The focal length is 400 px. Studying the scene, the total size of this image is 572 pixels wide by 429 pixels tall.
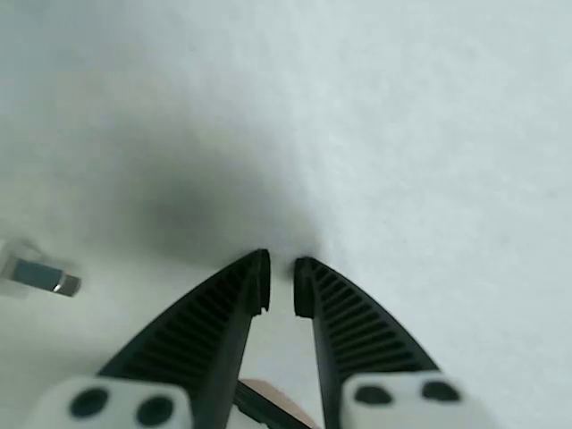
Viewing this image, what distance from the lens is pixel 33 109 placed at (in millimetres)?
100

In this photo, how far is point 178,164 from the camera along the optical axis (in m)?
0.10

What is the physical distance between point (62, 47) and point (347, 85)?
65 mm

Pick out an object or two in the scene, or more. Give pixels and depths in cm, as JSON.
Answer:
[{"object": "loose plug", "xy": [40, 276], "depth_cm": 10.8}]

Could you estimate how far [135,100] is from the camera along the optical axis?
0.318 ft

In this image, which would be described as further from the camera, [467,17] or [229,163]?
[229,163]

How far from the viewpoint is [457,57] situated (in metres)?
0.09

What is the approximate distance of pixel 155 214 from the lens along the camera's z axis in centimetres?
11.4

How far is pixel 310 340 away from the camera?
0.449 feet

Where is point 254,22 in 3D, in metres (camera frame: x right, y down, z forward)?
(-0.009, -0.041, 0.087)

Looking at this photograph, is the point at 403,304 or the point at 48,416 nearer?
the point at 48,416

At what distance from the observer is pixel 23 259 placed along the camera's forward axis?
0.11m

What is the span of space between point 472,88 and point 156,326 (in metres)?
0.09

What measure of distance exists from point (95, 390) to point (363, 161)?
0.07 metres

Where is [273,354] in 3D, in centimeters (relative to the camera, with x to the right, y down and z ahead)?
(-0.8, 4.9, 14.1)

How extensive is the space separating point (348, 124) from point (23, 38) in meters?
0.08

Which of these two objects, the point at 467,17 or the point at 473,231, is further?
the point at 473,231

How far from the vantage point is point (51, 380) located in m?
0.15
